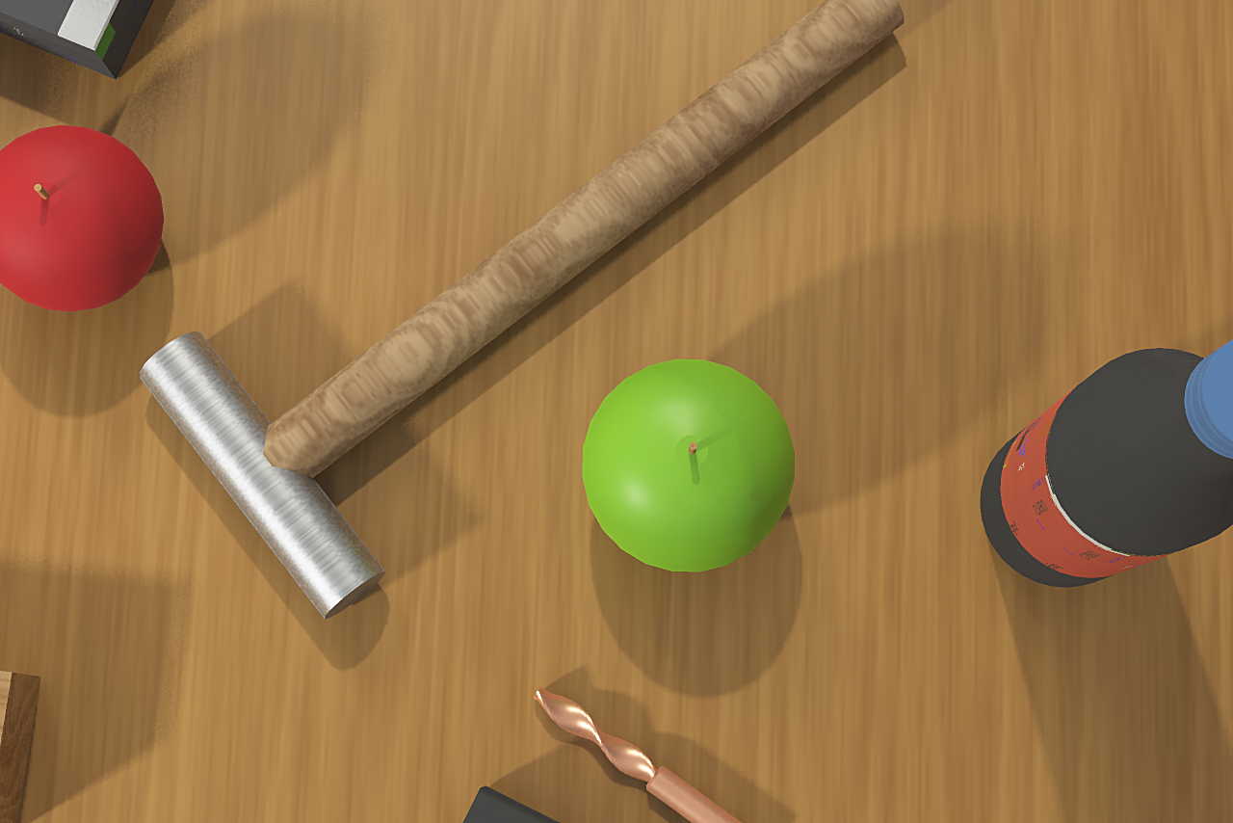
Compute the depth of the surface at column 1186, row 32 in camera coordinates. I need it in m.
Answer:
~0.776 m.
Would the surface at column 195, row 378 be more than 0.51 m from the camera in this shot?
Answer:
Yes.
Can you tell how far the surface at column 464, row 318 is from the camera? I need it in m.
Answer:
~0.730 m.
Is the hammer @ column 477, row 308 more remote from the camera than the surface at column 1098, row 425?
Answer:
Yes.
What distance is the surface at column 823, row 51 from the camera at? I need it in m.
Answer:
~0.748 m.
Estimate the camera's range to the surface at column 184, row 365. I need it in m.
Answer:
~0.726 m.
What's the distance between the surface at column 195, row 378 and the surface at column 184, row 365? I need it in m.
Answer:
~0.006 m.
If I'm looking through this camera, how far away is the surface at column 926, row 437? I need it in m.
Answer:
~0.750 m.
